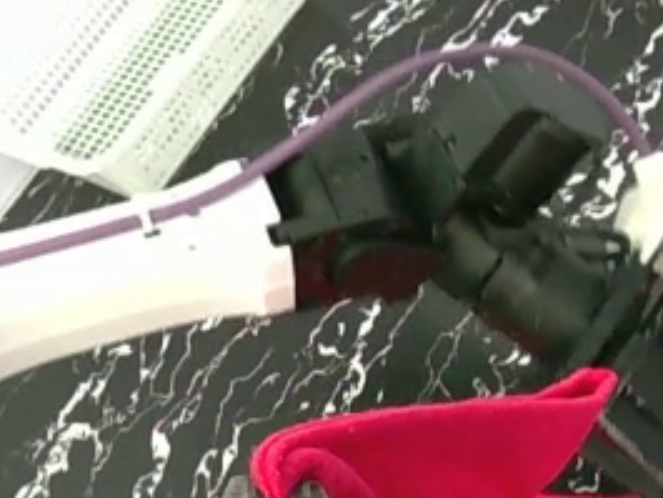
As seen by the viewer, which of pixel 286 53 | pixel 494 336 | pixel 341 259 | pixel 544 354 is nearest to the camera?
pixel 341 259

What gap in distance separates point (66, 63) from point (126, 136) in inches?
10.24

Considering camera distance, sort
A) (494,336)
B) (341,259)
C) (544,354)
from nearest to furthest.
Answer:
1. (341,259)
2. (544,354)
3. (494,336)

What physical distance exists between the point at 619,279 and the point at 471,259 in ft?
0.258

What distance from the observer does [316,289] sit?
0.466 m

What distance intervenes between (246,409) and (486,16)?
0.412 meters

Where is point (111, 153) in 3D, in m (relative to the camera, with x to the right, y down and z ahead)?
(-0.180, -0.076, 0.806)

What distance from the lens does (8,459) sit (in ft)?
2.630

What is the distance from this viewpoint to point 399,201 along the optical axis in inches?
18.45

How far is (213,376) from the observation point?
77.9 cm

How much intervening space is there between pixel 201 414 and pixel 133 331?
320 millimetres

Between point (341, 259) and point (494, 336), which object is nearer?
point (341, 259)

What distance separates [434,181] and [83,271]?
17.0 centimetres

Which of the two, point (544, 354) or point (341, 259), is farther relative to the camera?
point (544, 354)

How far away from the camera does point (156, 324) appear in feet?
1.499

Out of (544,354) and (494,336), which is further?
(494,336)

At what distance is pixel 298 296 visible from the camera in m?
0.465

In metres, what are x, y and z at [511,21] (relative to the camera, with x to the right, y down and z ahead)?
(0.156, -0.195, 0.885)

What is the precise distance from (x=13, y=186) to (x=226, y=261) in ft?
2.009

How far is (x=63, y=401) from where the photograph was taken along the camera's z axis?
0.817 m

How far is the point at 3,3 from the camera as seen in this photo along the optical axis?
97.3 centimetres

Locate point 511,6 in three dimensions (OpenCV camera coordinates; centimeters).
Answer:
(15.7, -21.0, 89.4)

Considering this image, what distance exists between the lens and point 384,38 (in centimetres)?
92.5
